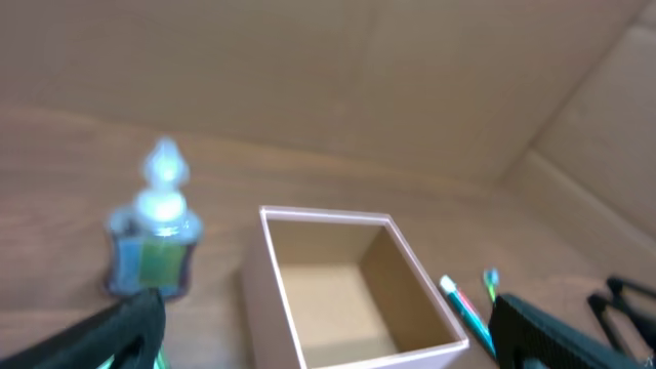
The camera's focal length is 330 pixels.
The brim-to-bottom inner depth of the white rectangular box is 0.102 m.
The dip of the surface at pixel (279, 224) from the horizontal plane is 88°.
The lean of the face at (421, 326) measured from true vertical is 1°.
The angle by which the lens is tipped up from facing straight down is 58°.
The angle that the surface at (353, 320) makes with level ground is 0°.
